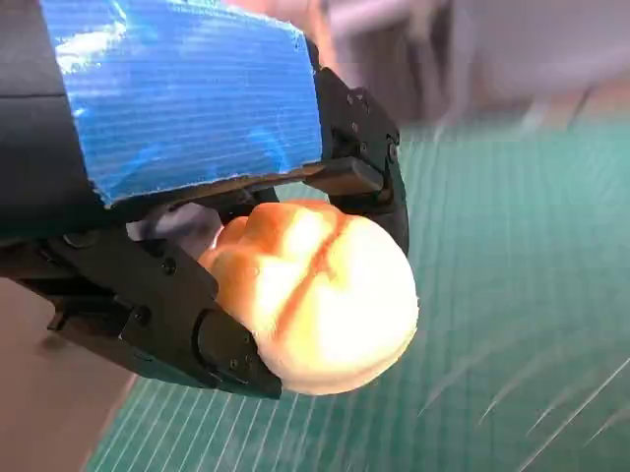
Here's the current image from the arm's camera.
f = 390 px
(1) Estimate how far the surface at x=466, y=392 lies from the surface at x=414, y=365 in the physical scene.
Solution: Approx. 2.7 centimeters
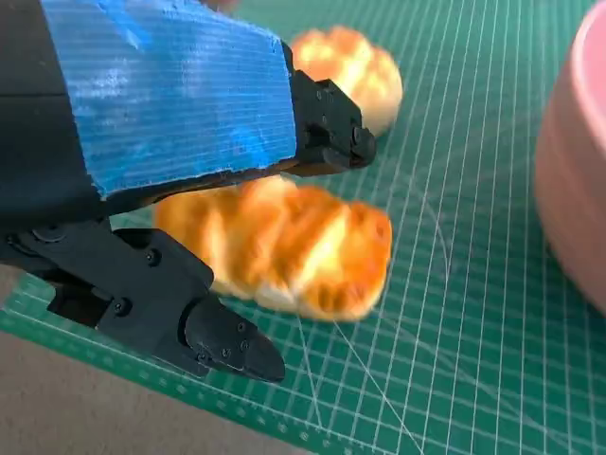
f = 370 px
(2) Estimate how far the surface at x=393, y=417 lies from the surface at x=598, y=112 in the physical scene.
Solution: Approx. 13.5 centimeters
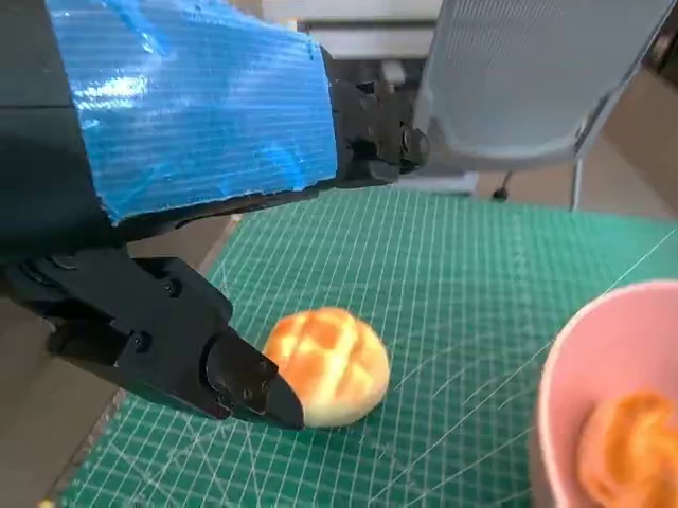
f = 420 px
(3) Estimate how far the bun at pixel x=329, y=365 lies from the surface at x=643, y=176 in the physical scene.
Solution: Approx. 204.0 centimeters
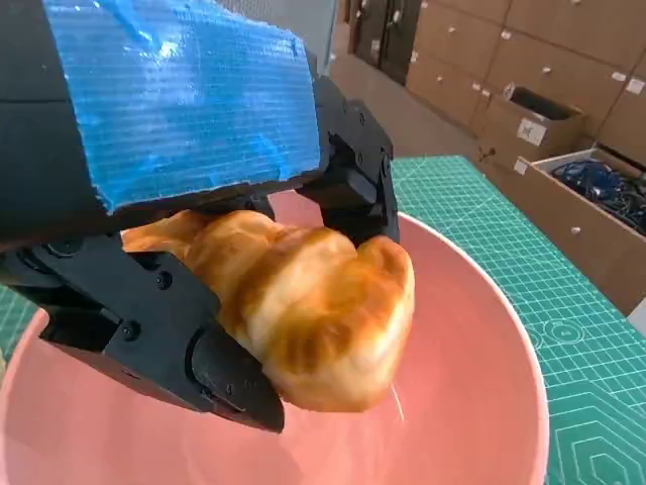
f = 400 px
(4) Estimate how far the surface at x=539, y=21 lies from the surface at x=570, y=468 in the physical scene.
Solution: Approx. 195.5 centimeters
